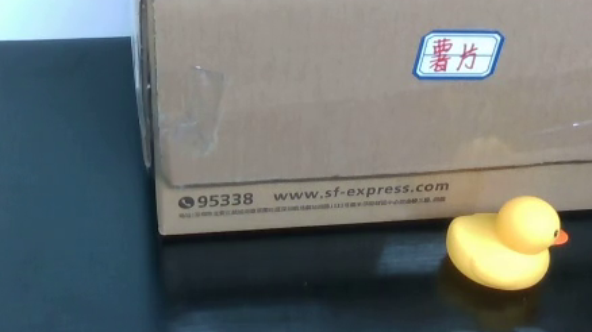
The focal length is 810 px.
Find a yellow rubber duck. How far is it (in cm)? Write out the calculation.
Location: (504, 242)
Opposite edges: (497, 214), (522, 288)
Size in pixels = √((522 - 497)² + (288 - 214)²) = 78 px
Physical size ≈ 3.9 cm
Distance from the camera = focal length × physical size / size in pixels = 810 × 3.9 / 78 = 40.5 cm
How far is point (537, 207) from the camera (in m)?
0.41
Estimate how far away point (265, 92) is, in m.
0.39
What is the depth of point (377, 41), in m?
0.37
